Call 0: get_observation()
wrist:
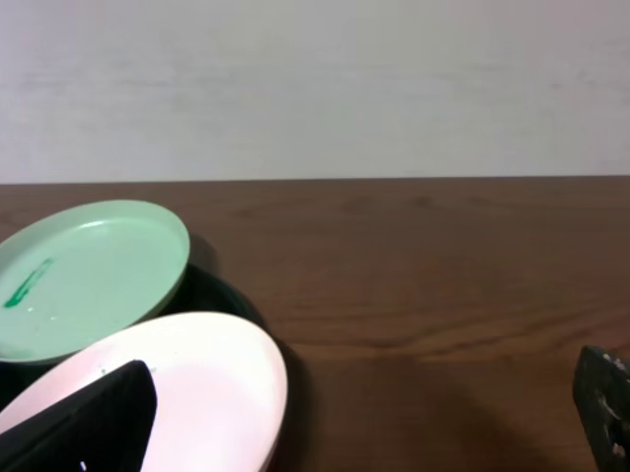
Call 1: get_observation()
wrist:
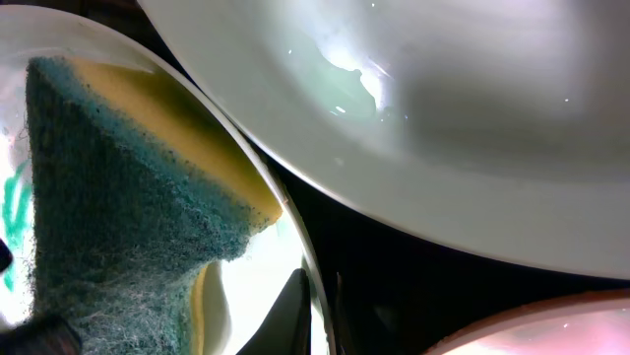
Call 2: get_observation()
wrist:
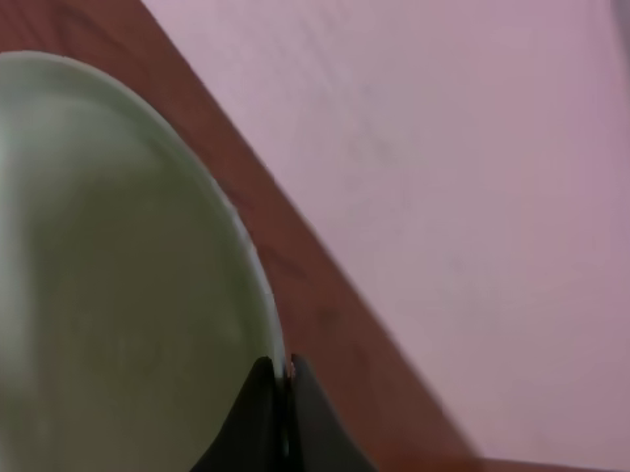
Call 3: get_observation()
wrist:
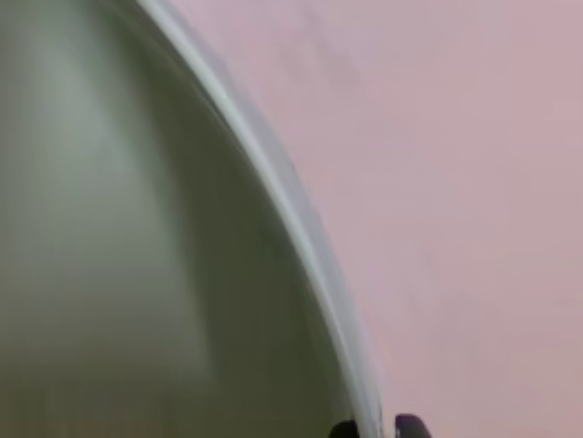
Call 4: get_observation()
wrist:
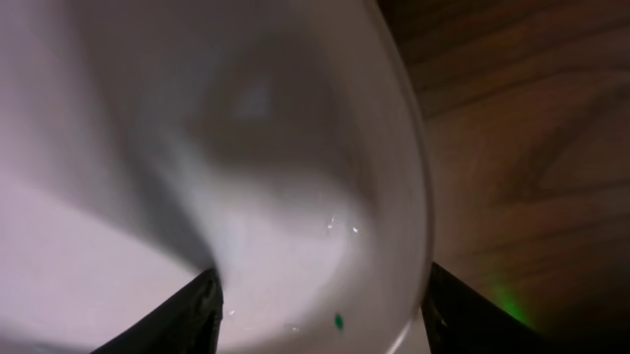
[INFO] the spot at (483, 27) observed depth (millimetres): 89
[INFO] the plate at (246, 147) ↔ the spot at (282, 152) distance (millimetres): 11
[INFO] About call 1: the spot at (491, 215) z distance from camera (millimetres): 72
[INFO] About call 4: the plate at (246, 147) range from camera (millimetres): 97
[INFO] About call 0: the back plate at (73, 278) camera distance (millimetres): 399
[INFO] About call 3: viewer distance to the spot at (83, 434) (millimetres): 123
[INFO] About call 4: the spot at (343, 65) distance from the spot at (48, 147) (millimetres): 88
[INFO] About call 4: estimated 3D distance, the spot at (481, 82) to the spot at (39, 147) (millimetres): 132
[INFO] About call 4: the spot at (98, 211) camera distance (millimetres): 103
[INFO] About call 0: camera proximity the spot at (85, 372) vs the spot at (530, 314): spot at (85, 372)
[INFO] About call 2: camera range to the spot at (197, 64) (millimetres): 464
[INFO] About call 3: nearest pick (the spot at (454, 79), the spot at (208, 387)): spot at (208, 387)
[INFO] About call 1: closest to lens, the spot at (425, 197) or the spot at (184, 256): spot at (425, 197)
